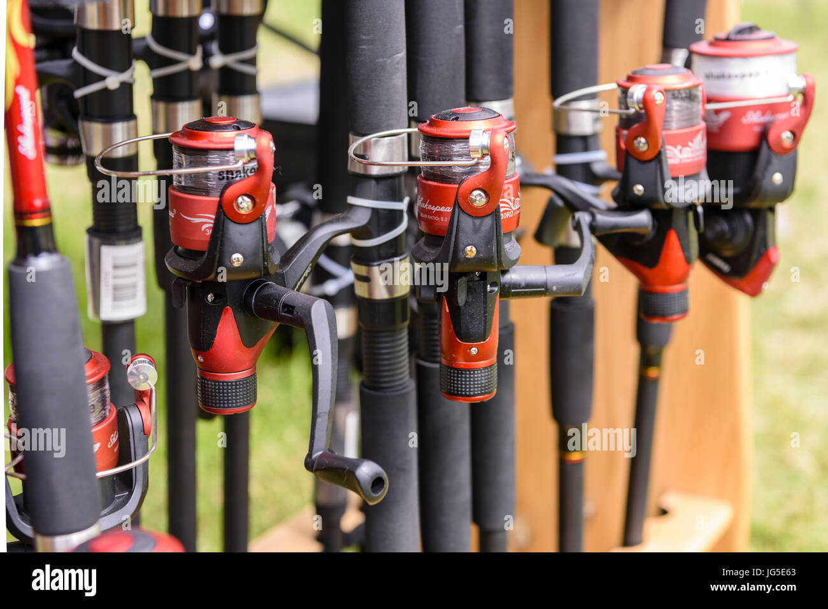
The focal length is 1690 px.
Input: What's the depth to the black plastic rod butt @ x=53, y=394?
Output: approx. 64.2cm
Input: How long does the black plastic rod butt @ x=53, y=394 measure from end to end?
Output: approx. 10.6cm
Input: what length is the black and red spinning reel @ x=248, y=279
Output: approx. 18.2cm
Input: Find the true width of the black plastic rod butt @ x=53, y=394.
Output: approx. 2.6cm
